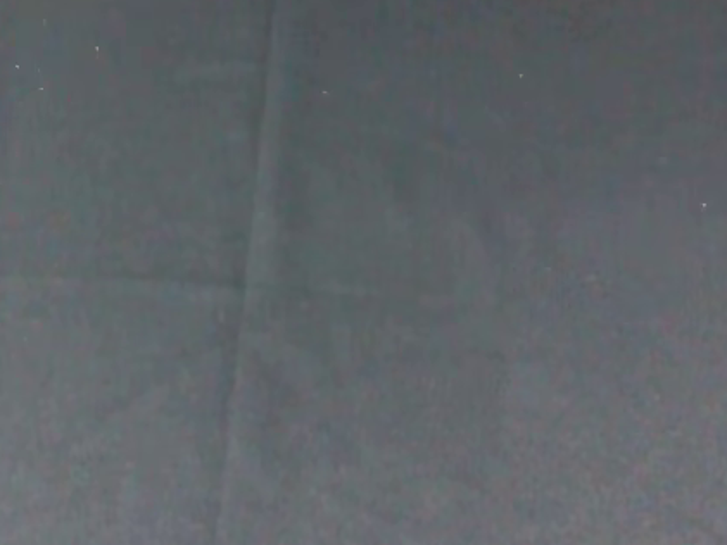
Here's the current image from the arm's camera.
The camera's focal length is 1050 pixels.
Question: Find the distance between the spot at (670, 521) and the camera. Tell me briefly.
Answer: The camera is separated from the spot at (670, 521) by 365 millimeters.

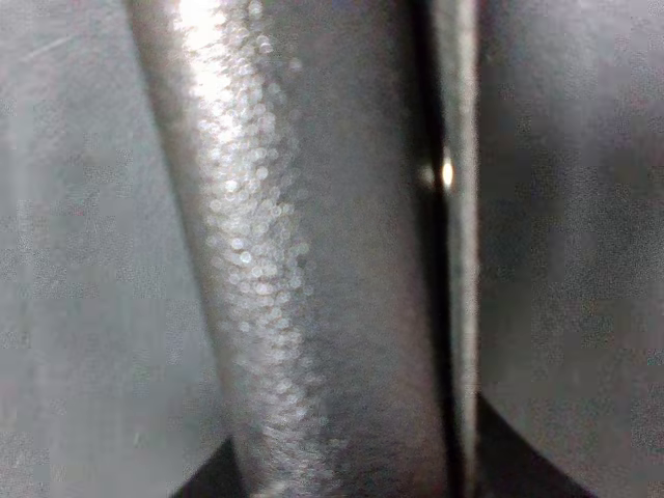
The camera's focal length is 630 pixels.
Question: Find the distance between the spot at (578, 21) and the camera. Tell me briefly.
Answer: The camera is separated from the spot at (578, 21) by 128 millimeters.

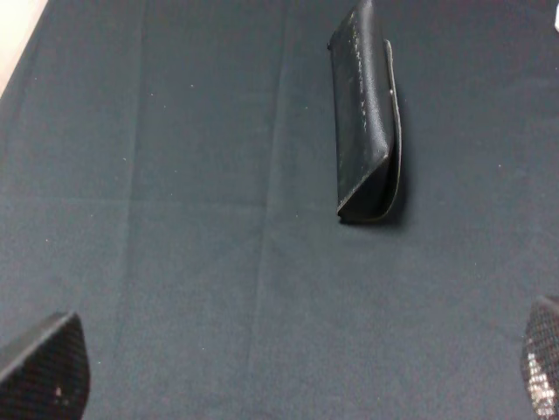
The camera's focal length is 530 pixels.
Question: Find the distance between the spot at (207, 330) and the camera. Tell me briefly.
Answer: The camera is separated from the spot at (207, 330) by 347 millimeters.

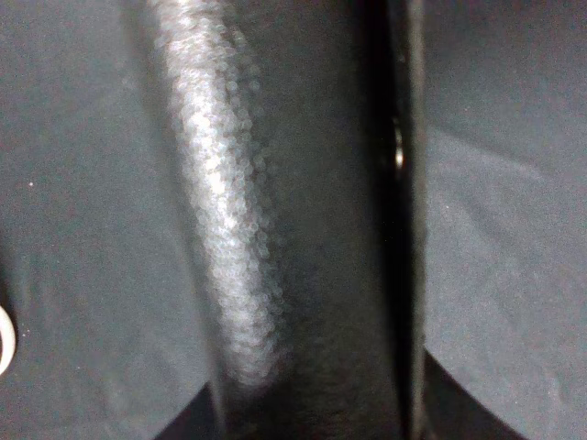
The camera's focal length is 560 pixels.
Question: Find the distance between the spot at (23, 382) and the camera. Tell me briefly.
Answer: The camera is separated from the spot at (23, 382) by 351 millimeters.

